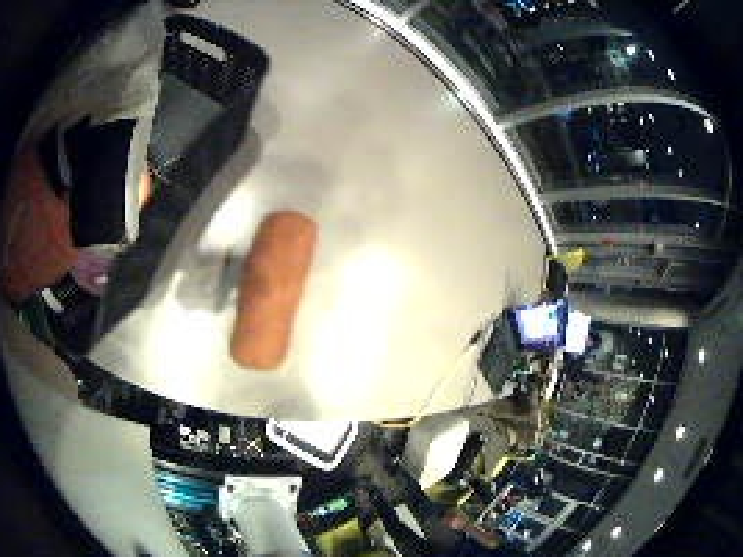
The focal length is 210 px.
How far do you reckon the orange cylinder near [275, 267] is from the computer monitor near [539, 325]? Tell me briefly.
Around 94.8 cm.
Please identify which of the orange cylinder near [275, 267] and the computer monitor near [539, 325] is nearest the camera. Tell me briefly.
Should be the orange cylinder.
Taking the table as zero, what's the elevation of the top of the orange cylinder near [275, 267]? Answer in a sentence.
Its top is 8.1 cm up.
